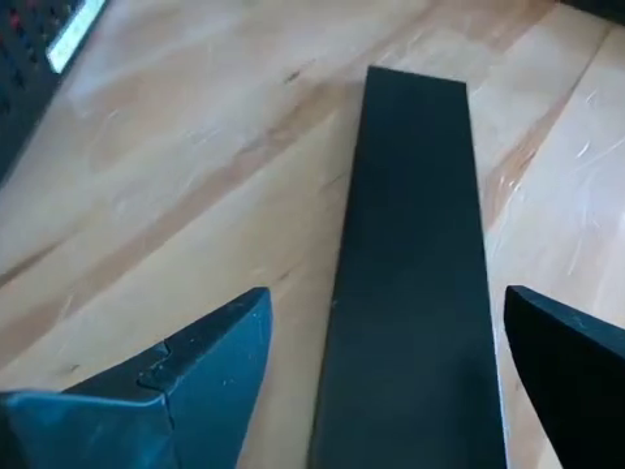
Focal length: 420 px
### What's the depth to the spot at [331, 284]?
14.3 centimeters.

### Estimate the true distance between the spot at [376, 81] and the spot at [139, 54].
12.0 centimeters.

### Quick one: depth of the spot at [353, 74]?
22.2 centimeters.

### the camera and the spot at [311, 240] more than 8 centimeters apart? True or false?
True.

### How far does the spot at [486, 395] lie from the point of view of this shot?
11.7 centimeters.

